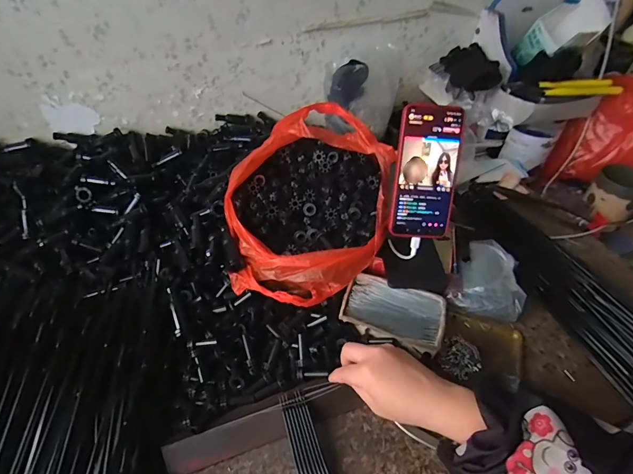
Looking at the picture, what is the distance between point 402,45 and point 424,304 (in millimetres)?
541

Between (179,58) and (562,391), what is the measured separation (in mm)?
736

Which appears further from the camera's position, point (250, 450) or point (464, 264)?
point (464, 264)

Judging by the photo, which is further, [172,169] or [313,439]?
[172,169]

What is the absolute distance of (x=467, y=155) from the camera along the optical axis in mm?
701

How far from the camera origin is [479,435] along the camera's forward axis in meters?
0.296

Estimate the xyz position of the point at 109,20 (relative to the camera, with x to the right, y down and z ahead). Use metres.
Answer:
(-0.319, -0.333, 0.530)

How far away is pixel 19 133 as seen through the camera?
22.95 inches

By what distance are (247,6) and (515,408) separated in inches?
25.92

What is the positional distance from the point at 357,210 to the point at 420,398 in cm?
25.8

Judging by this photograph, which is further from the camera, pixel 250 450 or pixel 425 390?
pixel 250 450

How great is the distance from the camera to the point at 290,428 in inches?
14.77

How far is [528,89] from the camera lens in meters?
0.716

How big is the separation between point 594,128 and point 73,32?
960mm

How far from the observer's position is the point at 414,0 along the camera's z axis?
676 millimetres

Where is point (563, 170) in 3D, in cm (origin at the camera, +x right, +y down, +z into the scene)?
(52.3, -14.2, 79.0)

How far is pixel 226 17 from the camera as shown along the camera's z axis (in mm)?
586

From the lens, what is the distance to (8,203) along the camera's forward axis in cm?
53.6

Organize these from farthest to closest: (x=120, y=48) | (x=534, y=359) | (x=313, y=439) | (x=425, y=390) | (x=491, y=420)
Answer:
(x=120, y=48)
(x=534, y=359)
(x=313, y=439)
(x=425, y=390)
(x=491, y=420)

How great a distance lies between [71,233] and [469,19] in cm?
84.8

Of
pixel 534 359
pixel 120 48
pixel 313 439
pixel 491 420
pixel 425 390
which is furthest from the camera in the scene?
pixel 120 48

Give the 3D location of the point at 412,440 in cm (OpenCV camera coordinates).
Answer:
(10.3, 22.2, 39.4)

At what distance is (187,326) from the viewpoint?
425 mm
